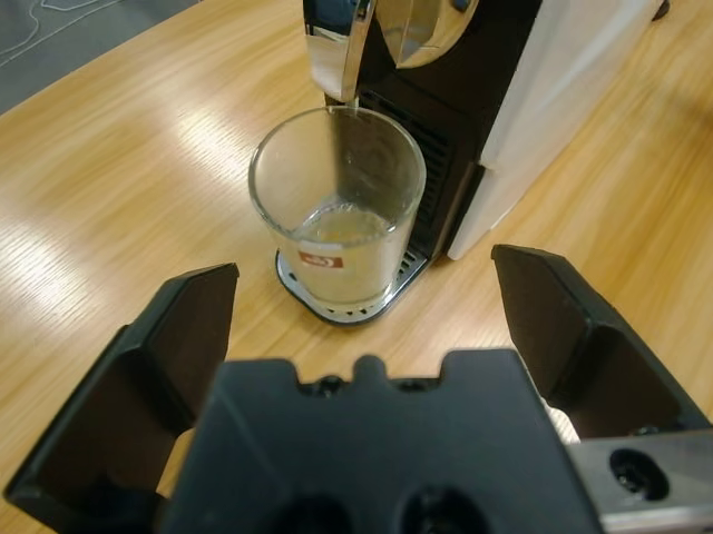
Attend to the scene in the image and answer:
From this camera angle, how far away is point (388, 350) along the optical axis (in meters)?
0.214

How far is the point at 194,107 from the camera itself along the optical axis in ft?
1.001

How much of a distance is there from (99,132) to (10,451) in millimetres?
260

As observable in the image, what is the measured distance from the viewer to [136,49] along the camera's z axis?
340 mm

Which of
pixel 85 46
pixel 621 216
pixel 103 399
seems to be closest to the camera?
pixel 103 399

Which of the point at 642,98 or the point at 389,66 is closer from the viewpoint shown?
the point at 389,66

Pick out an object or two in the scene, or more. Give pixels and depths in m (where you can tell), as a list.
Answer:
- drip tray (348, 316): 0.196 m
- glass (338, 216)

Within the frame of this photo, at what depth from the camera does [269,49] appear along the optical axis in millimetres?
339

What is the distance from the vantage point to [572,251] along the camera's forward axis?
24.5 cm

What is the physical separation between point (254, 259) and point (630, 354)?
0.222 metres

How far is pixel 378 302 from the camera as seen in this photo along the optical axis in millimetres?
196

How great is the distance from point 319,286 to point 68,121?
0.324m

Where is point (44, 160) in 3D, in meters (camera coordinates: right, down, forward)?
(-0.277, -0.111, 0.279)

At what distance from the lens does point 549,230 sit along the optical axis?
252 millimetres

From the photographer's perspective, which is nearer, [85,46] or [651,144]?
[651,144]

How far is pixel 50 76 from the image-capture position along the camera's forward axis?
4.804 feet

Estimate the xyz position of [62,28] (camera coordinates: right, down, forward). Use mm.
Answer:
(-1564, -1354, 1622)

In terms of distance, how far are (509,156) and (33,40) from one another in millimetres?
2591
